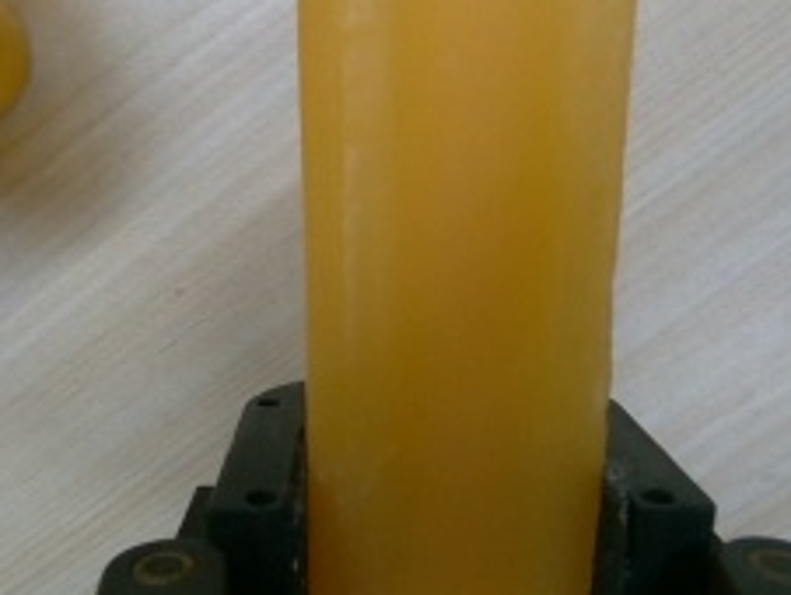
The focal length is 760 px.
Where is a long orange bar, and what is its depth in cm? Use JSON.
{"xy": [463, 61], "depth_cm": 6.7}
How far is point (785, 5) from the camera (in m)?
0.171
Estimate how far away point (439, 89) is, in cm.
6.8
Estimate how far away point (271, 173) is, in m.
0.170
